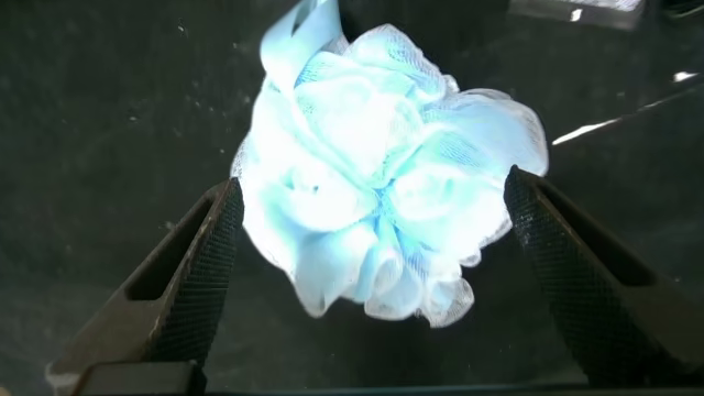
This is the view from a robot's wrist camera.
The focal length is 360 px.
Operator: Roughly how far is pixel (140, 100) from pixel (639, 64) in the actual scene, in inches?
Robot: Around 12.1 inches.
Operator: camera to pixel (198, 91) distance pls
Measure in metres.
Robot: Around 0.218 metres.
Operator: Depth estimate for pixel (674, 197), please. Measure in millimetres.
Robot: Around 243 millimetres.
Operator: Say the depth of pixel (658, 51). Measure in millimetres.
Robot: Around 211 millimetres.
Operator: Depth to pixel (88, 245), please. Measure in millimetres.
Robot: Around 251 millimetres.
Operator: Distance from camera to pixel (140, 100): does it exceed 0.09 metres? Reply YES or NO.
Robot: YES.
